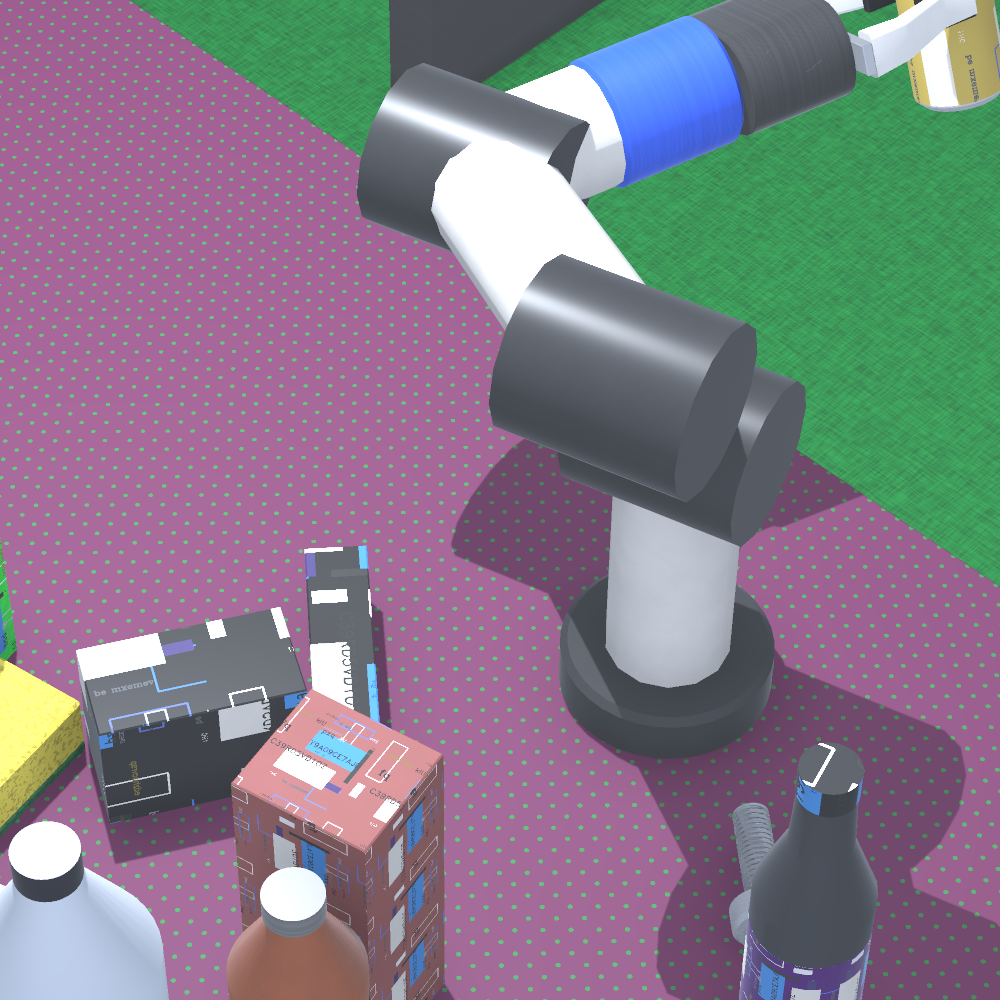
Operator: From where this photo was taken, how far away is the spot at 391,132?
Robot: 5.7 feet
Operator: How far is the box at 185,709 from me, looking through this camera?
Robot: 5.7 feet
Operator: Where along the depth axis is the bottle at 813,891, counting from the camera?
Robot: 5.1 feet
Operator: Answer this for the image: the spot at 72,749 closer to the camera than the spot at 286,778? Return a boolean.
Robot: False
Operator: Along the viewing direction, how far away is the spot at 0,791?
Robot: 5.8 feet
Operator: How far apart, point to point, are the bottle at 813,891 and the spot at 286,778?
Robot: 0.8 feet
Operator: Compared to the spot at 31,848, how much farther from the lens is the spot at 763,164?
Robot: 6.8 feet
